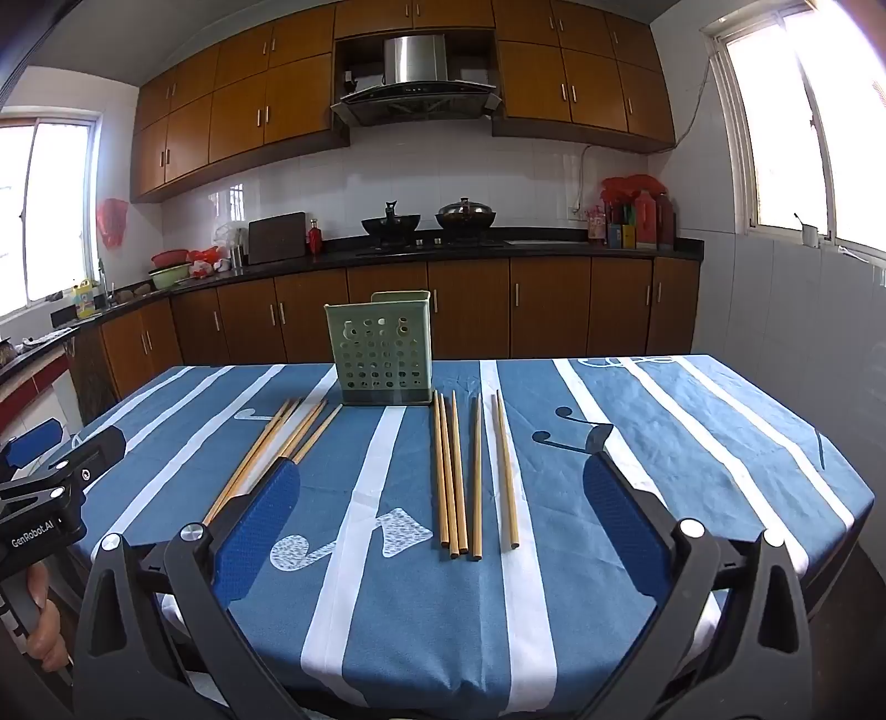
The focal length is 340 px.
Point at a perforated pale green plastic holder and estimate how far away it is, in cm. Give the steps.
Pixel: (380, 341)
Opposite edges: (377, 292), (381, 405)
Span in pixels = sqrt((381 - 377)^2 + (405 - 292)^2) = 113 px
Physical span ≈ 15.3 cm
Depth = focal length * physical span / span in pixels = 340 * 15.3 / 113 = 46.0 cm
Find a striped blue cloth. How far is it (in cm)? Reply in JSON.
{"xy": [358, 608], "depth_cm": 18.0}
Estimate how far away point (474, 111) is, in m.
1.582
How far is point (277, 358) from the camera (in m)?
1.614
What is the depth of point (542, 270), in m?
1.489
